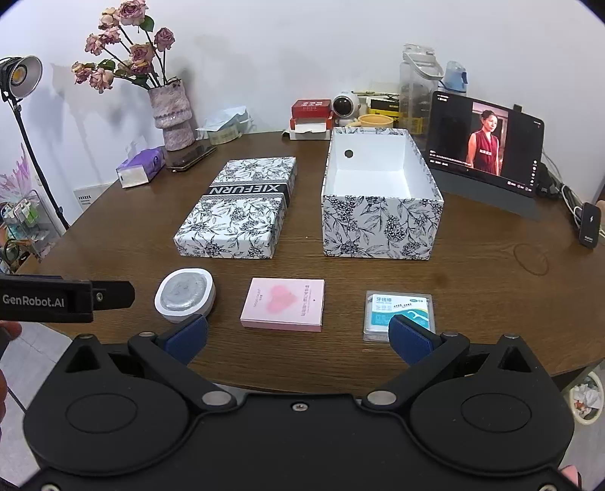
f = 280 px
**Question:** Measured from the camera, is point <460, 138> farther than point <259, 112>? Reply YES or NO.
**Answer:** NO

**Question:** Quick sanity check: point <114, 324> more than 100 mm out from the camera? Reply YES or NO.
**Answer:** YES

**Question:** What's the range from the camera to point <492, 109>?
**Answer:** 485 mm

**Question:** In terms of depth, which comes first from the camera: point <211, 375> or point <344, 190>?
**Answer:** point <211, 375>

**Question:** Let me know whether point <100, 174> is farther from the camera than 480 mm. Reply YES or NO.
**Answer:** YES

